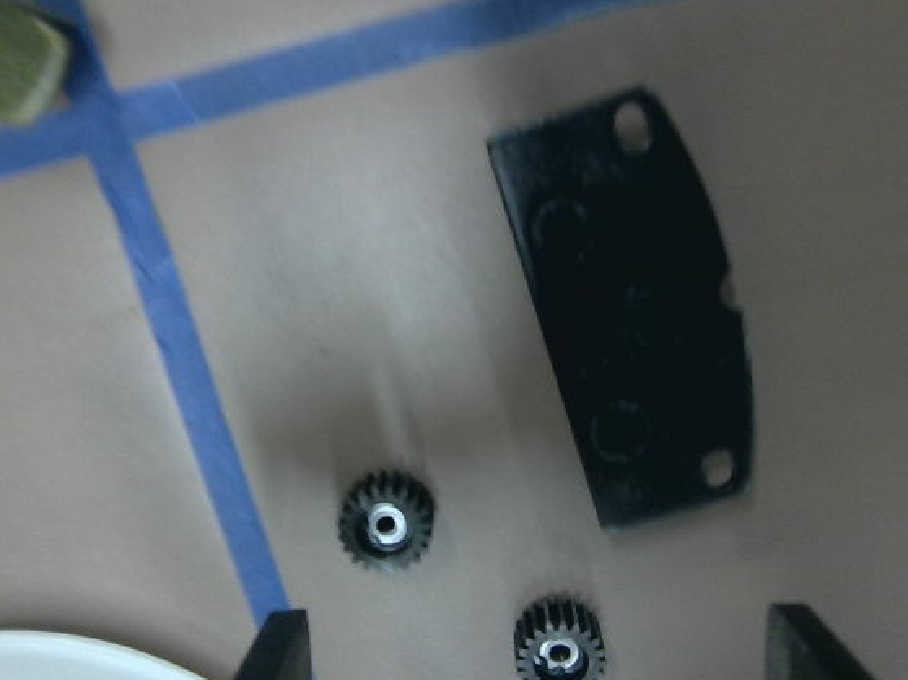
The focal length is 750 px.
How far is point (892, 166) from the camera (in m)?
0.159
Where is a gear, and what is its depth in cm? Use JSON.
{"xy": [558, 643], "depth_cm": 18.2}
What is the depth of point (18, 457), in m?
0.177
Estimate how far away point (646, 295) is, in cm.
15.6
